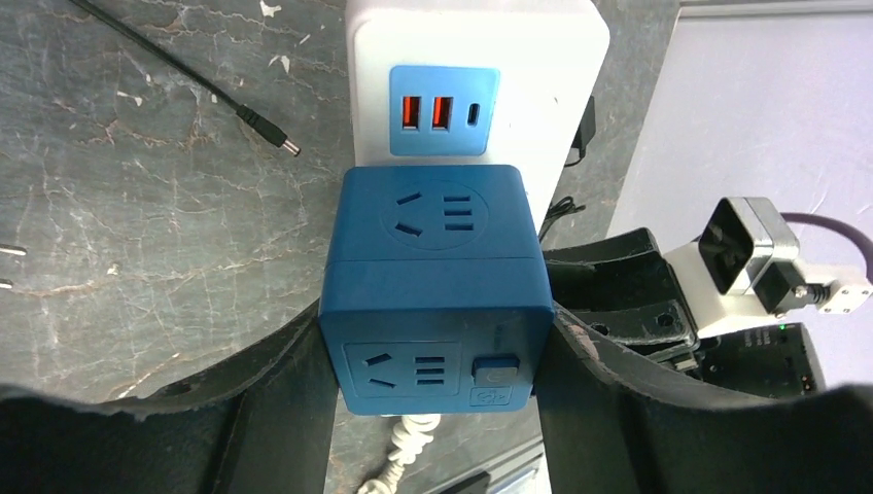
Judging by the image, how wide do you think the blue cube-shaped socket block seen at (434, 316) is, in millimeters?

about 58 millimeters

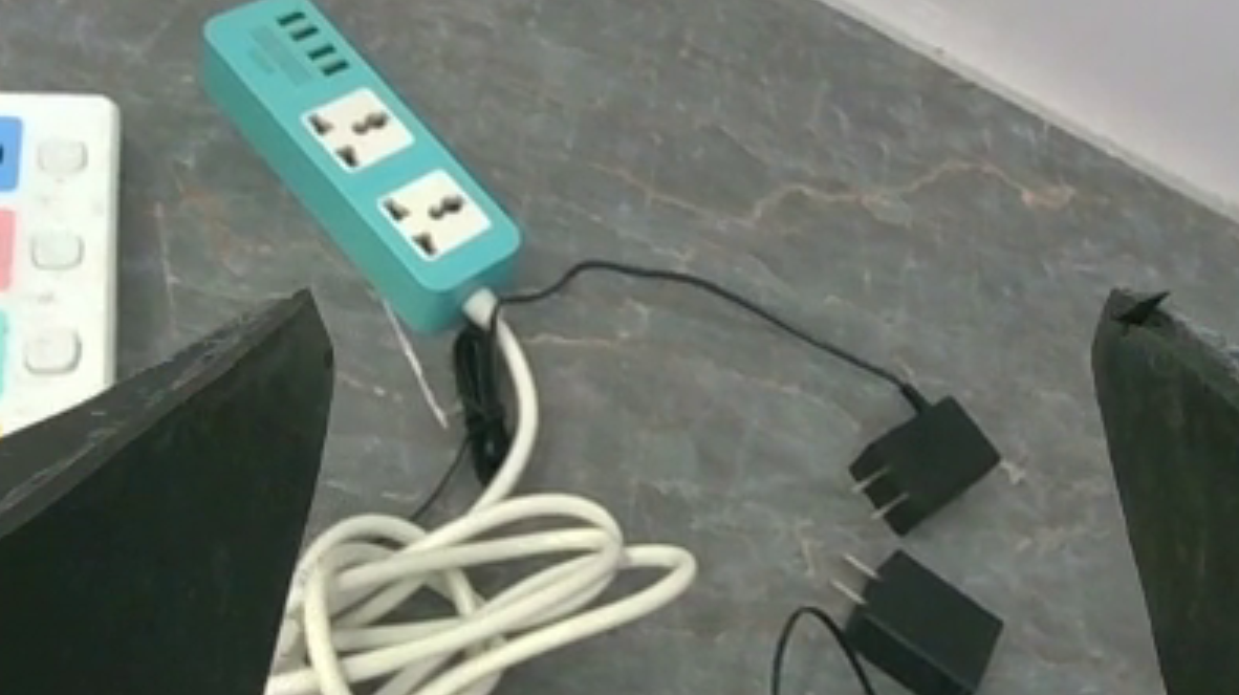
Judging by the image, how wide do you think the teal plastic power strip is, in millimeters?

about 55 millimeters

